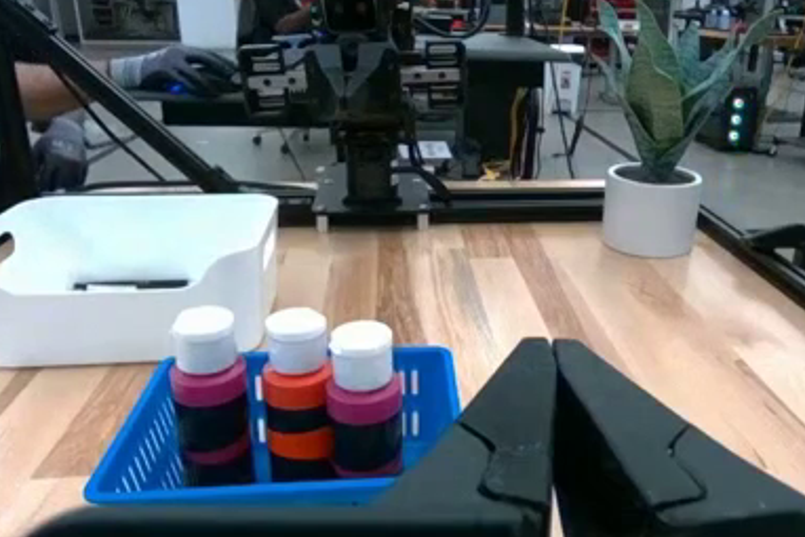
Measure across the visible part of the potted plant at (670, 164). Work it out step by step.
Physical size ≈ 21.6 cm
Edges: (662, 256), (683, 31)
Size in the image = √((683 - 662)² + (256 - 31)²) = 226 px
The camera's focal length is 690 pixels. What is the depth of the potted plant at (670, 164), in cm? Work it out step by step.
Depth = focal length · physical size / size in the image = 690 · 21.6 / 226 = 65.9 cm
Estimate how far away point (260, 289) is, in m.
0.484
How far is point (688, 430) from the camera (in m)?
0.074
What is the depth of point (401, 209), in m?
0.742
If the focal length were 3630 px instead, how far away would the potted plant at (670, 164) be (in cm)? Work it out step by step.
Depth = focal length · physical size / size in the image = 3630 · 21.6 / 226 = 346.9 cm
